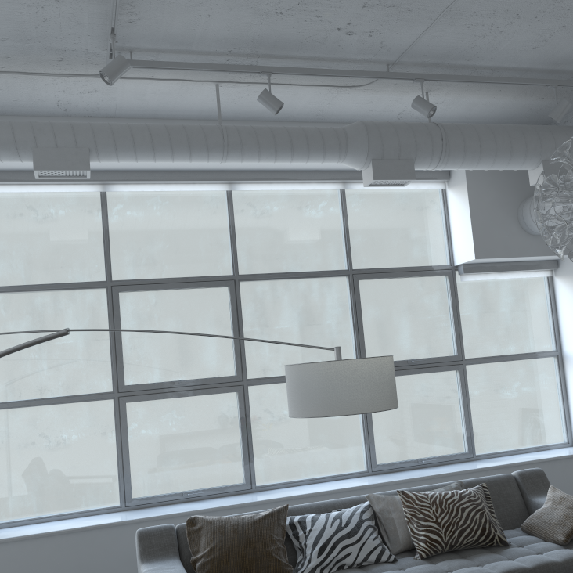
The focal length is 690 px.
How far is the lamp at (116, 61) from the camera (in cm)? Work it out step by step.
Edge pixels: (114, 29), (100, 78)
True size ~ 24.6 cm
Size in pixels = sqrt((114 - 100)**2 + (78 - 29)**2) = 51 px
Depth = focal length * true size / size in pixels = 690 * 24.6 / 51 = 332.8 cm
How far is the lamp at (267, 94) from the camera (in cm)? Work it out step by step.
Edge pixels: (268, 75), (282, 107)
True size ~ 20.2 cm
Size in pixels = sqrt((282 - 268)**2 + (107 - 75)**2) = 35 px
Depth = focal length * true size / size in pixels = 690 * 20.2 / 35 = 398.2 cm
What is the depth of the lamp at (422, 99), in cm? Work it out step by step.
Edge pixels: (420, 80), (429, 121)
True size ~ 25.4 cm
Size in pixels = sqrt((429 - 420)**2 + (121 - 80)**2) = 42 px
Depth = focal length * true size / size in pixels = 690 * 25.4 / 42 = 417.3 cm
